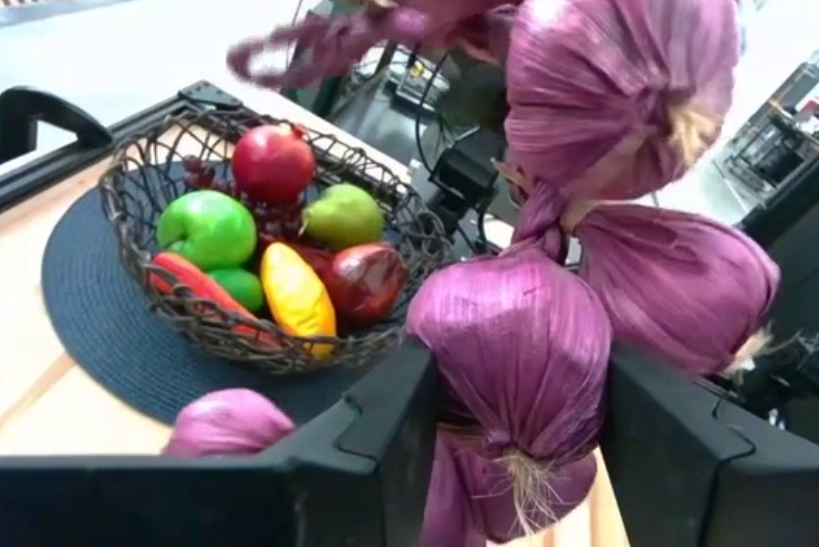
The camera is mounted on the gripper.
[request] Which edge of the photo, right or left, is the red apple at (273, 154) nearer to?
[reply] Left
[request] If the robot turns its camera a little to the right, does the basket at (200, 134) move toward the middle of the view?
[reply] No
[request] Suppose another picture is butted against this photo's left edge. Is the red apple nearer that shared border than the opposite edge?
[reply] Yes
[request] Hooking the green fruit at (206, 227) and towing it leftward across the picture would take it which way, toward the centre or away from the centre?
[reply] Away from the centre
